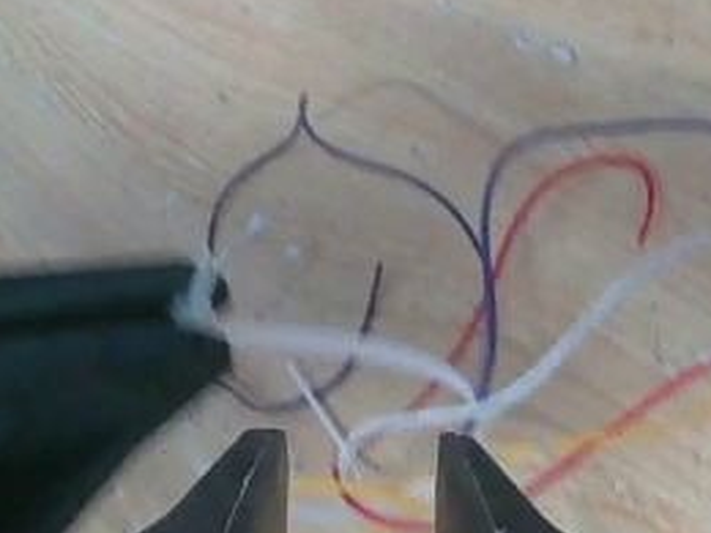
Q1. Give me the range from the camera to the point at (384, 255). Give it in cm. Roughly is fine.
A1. 33cm

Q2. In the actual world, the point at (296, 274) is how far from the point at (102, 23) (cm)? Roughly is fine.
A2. 19cm

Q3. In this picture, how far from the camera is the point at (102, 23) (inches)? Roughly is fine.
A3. 19in

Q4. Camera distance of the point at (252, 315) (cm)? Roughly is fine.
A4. 37cm

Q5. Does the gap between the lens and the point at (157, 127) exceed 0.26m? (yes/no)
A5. Yes

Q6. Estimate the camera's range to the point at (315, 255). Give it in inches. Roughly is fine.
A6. 14in

